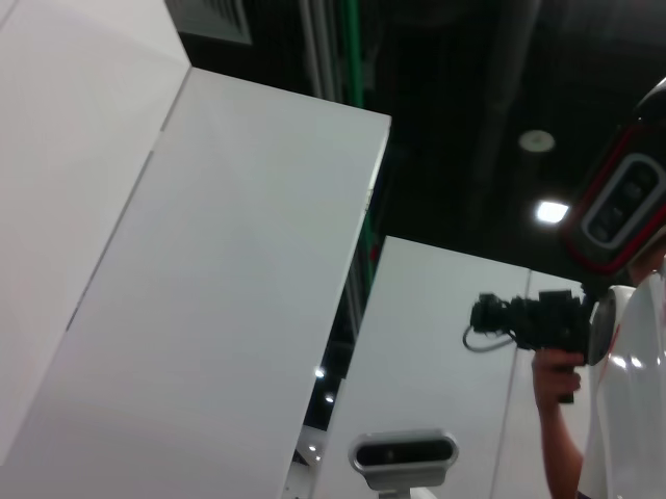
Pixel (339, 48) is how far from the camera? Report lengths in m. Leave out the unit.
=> 3.342
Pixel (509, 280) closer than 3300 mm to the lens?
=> yep
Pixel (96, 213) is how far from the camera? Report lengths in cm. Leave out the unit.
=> 101.0
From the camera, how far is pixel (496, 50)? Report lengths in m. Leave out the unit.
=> 3.567
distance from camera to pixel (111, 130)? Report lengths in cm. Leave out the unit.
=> 101.2
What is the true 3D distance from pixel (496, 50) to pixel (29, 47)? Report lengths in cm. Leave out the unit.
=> 319.1
